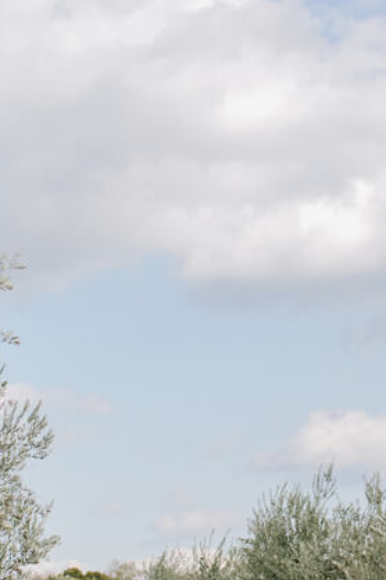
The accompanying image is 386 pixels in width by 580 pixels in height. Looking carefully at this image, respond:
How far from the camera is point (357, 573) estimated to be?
2342cm

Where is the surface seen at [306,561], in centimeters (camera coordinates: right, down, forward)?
(264, 624, 2695)

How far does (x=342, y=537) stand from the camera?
27.0 m

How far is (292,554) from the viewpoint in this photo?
1096 inches

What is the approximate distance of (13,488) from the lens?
18801mm

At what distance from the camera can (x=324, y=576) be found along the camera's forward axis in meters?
26.8

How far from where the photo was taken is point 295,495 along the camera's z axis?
28.9 m

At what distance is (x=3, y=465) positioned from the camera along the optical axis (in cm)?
1862

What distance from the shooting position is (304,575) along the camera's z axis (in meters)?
26.7

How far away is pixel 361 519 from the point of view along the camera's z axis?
88.0 ft
